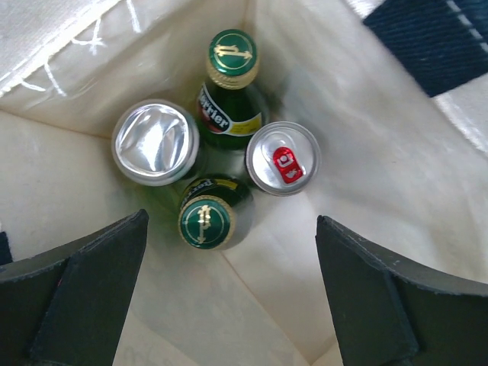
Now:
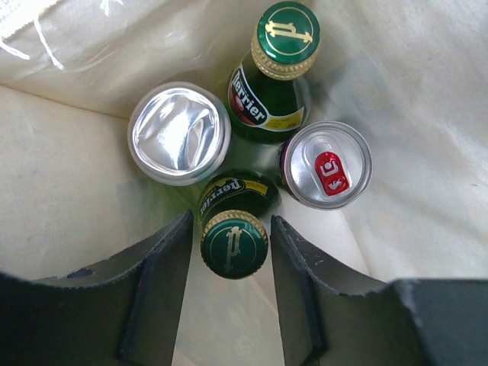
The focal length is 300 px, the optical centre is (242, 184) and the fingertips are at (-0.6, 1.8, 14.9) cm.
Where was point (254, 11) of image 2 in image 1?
[207, 39]
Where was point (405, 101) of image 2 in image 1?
[332, 99]
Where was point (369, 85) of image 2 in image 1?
[308, 91]
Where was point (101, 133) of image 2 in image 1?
[90, 151]
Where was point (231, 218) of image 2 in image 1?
[200, 199]
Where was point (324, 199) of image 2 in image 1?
[284, 187]
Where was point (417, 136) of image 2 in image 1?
[348, 127]
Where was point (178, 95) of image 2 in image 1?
[152, 109]
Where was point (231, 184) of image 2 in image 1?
[204, 182]
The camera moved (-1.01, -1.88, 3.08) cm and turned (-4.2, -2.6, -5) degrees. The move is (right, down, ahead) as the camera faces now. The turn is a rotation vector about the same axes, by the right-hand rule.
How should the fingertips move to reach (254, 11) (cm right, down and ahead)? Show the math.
Match in image 1: (207, 39)
Lens distortion: small
Without the rotation = (207, 39) rotated by (4.2, 2.6, 5) degrees = (234, 9)
Shift in x = 234 - 254 = -20 px
Pixels from centre = 234 - 242 = -8 px
Depth = (focal length * move right - pixels from centre * move ahead) / shift = (300 * (-1.01) - (-8) * 3.08) / (-20) = (-303 - (-24.64)) / (-20) = -278.36 / (-20) = 13.9 cm
Right of the camera ~ 0.5 cm
Down from the camera ~ -8.2 cm
From the fingertips = (right, down, depth) - fingertips = (0.5, -8.2, 13.9) - (-0.6, 1.8, 14.9) = (1.1, -10.0, -1.0) cm
Between the fingers? no
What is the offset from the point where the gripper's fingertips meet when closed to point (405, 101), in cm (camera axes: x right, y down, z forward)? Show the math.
Match in image 1: (332, 99)
Lens distortion: small
Without the rotation = (332, 99) rotated by (4.2, 2.6, 5) degrees = (358, 82)
Shift in x = 358 - 405 = -47 px
Pixels from centre = 358 - 242 = 116 px
Depth = (focal length * move right - pixels from centre * move ahead) / shift = (300 * (-1.01) - 116 * 3.08) / (-47) = (-303 - 357.28) / (-47) = -660.28 / (-47) = 14.0 cm
Right of the camera ~ 7.7 cm
Down from the camera ~ -4.0 cm
From the fingertips = (right, down, depth) - fingertips = (7.7, -4.0, 14.0) - (-0.6, 1.8, 14.9) = (8.3, -5.8, -0.9) cm
Between the fingers? no
